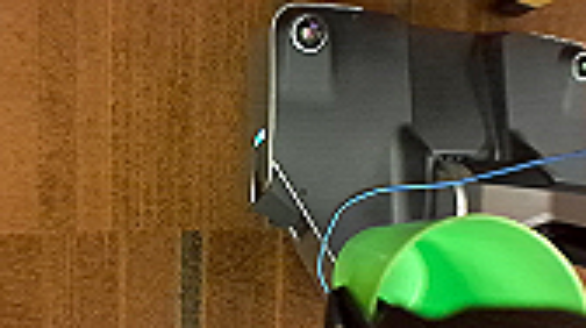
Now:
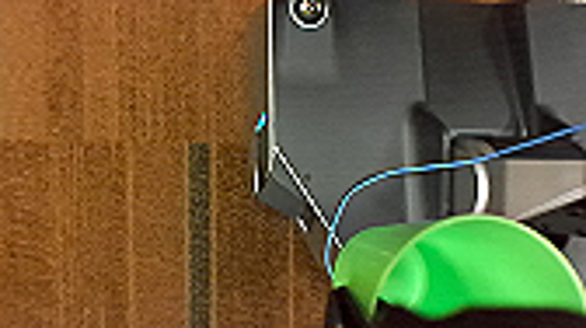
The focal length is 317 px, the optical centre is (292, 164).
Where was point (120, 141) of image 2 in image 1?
[113, 232]
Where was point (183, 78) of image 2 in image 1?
[176, 168]
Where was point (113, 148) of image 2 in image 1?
[106, 239]
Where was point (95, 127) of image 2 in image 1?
[88, 218]
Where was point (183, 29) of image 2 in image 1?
[177, 121]
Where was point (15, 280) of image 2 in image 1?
out of view
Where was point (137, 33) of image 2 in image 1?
[132, 126]
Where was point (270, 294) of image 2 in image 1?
out of view
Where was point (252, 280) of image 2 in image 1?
out of view
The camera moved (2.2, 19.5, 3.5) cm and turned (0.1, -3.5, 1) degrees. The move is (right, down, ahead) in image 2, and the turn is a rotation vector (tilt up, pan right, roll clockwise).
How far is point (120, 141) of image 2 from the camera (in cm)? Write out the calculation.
In image 1: (113, 232)
Lens distortion: small
Corrected for the turn = (113, 232) rotated by (-0.1, 3.5, -1) degrees = (139, 233)
Shift in y = 233 - 141 = 92 px
Pixels from centre = 233 - 164 = 69 px
Depth = (focal length · move down - pixels from centre · move ahead) / shift = (317 · 19.5 - 69 · 3.5) / 92 = (6181.5 - 241.5) / 92 = 5940 / 92 = 64.6 cm
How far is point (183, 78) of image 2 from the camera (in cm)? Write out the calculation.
In image 1: (176, 168)
Lens distortion: small
Corrected for the turn = (176, 168) rotated by (-0.1, 3.5, -1) degrees = (198, 170)
Shift in y = 170 - 78 = 92 px
Pixels from centre = 170 - 164 = 6 px
Depth = (focal length · move down - pixels from centre · move ahead) / shift = (317 · 19.5 - 6 · 3.5) / 92 = (6181.5 - 21) / 92 = 6160.5 / 92 = 67.0 cm
